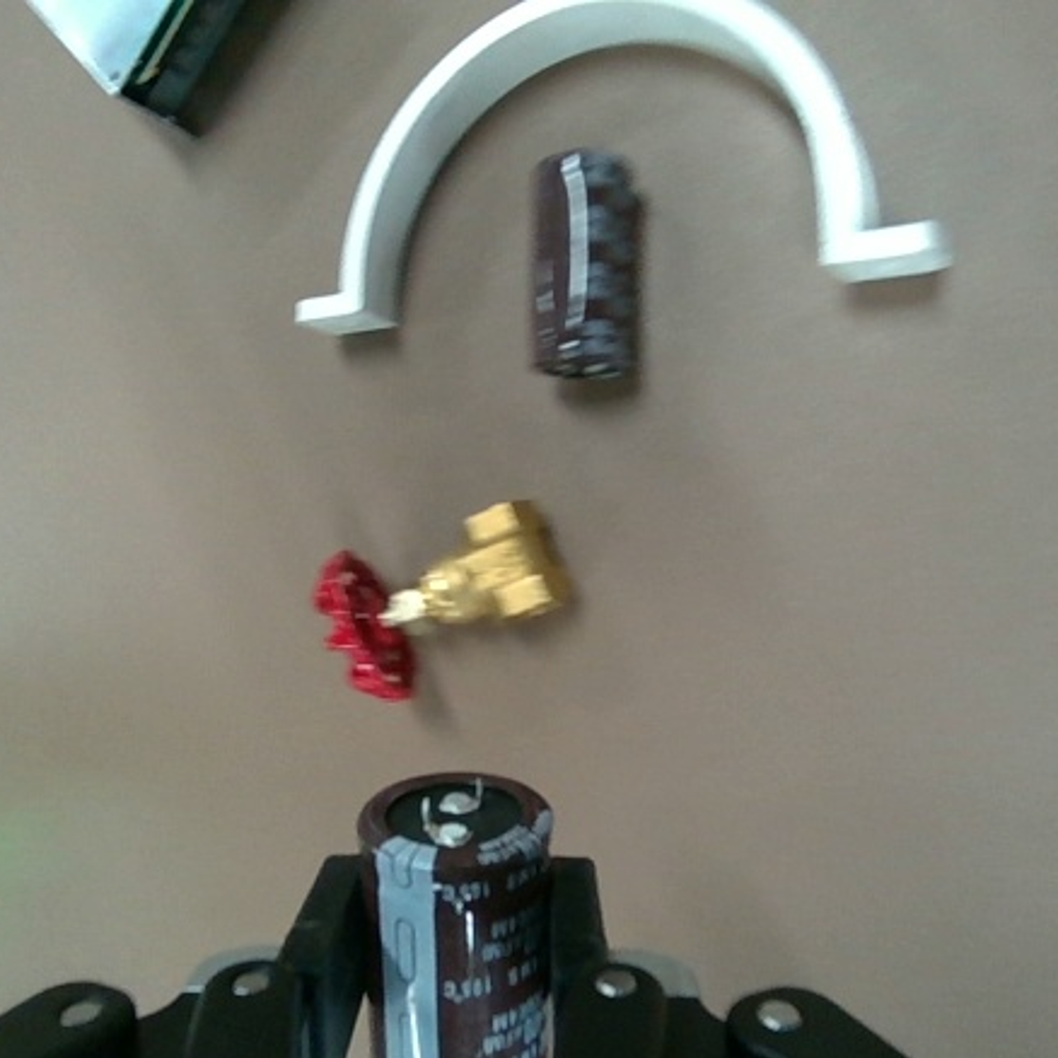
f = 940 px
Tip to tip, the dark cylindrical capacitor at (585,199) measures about 6 centimetres.
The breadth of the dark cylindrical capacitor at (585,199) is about 3 centimetres.
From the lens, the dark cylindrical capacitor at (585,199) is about 27 centimetres away.
